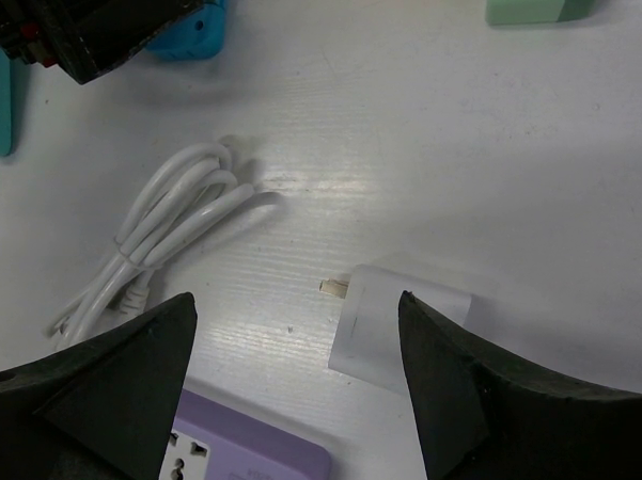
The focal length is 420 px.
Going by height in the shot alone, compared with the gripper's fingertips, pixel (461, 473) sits lower.
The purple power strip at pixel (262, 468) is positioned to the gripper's left.
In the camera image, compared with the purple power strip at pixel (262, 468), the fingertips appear higher.
